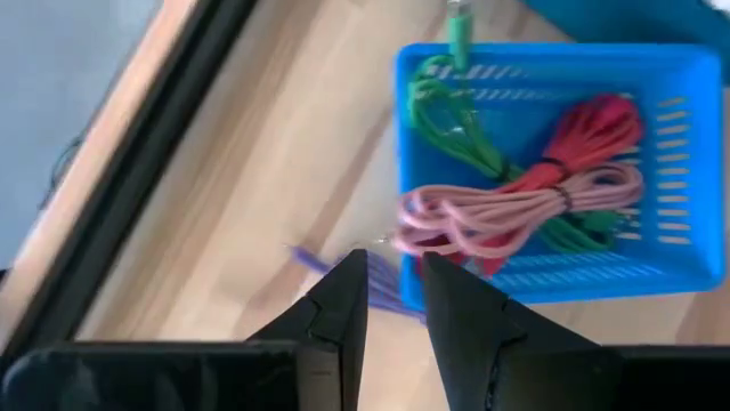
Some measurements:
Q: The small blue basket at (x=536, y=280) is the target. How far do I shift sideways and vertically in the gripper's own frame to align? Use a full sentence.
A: To line the gripper up with the small blue basket at (x=536, y=280) in its own frame, it should move 70 millimeters to the right and 36 millimeters down.
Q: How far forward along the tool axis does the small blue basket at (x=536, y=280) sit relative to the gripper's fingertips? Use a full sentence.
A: The axial distance from the jaws to the small blue basket at (x=536, y=280) is 57 millimeters.
